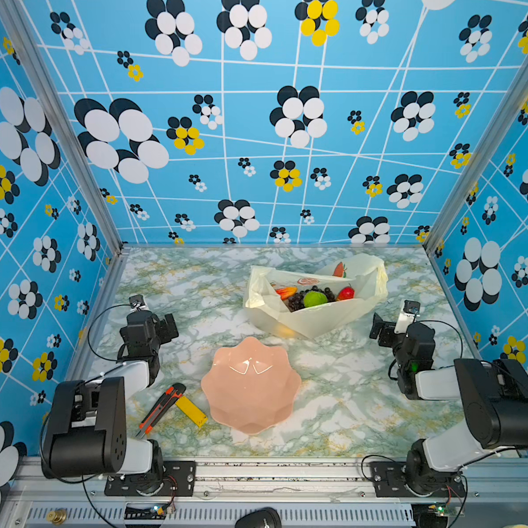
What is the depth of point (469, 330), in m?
1.050
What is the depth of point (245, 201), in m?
1.129
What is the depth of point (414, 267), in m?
1.162
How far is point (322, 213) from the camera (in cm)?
116.9
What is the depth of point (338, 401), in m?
0.868
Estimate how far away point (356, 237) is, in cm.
124.0
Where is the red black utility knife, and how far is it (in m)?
(175, 391), 0.874 m
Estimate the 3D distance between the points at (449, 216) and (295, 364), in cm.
74.0
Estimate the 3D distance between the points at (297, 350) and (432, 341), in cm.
37.0
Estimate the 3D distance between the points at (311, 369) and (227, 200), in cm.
61.4
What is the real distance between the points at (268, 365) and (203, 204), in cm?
58.5
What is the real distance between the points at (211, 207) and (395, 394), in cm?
81.4
